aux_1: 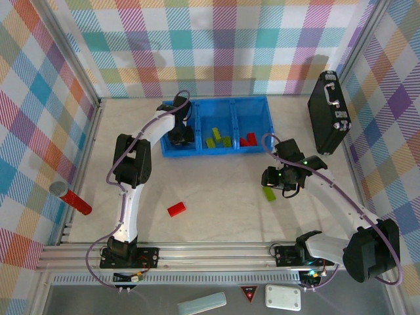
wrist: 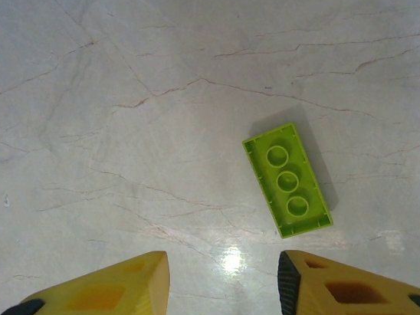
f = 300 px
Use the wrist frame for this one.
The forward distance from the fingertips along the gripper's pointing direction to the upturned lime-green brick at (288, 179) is 0.086 meters.
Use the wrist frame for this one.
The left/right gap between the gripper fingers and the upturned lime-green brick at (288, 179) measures 0.039 meters to the right.
